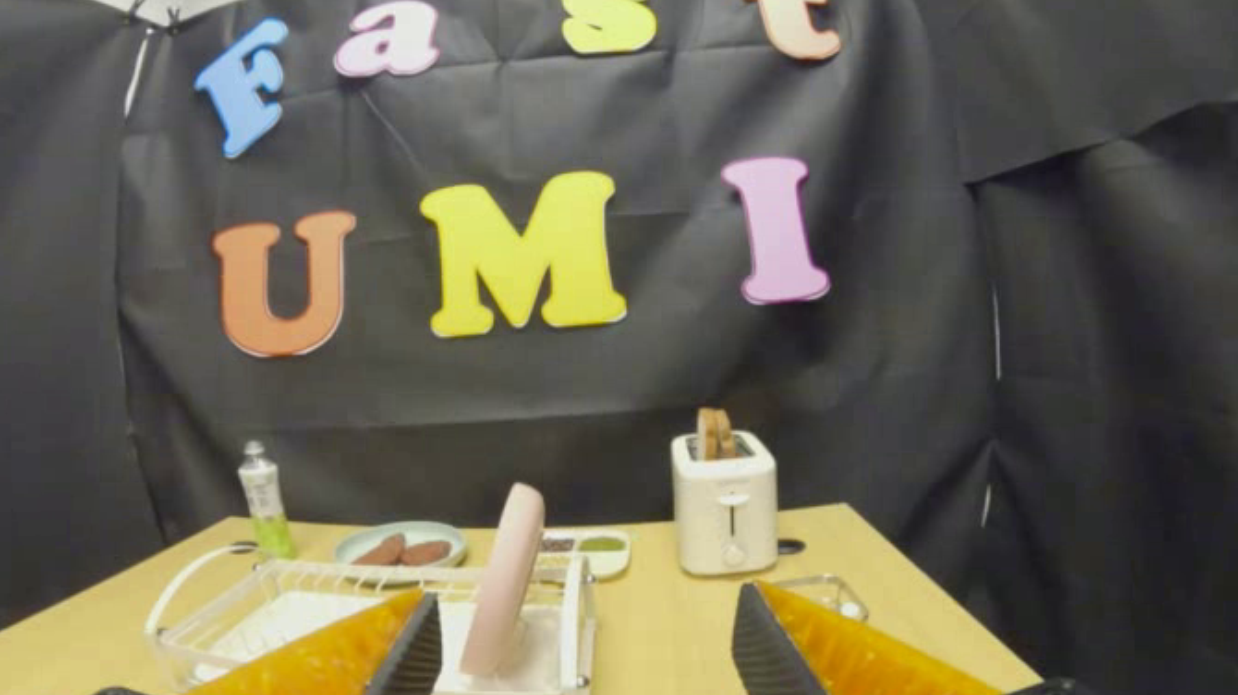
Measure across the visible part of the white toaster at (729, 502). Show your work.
Real size ≈ 12.1 cm
Endpoints: (672, 505), (774, 501)
Size in the image = √((774 - 672)² + (505 - 501)²) = 102 px
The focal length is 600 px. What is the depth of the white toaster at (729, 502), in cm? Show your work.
Distance from the camera = focal length · real size / size in the image = 600 · 12.1 / 102 = 71.2 cm
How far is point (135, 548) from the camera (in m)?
0.876
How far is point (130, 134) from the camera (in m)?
0.924
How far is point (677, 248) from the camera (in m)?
1.023
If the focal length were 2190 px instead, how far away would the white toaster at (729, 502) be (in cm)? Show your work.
Distance from the camera = focal length · real size / size in the image = 2190 · 12.1 / 102 = 259.8 cm
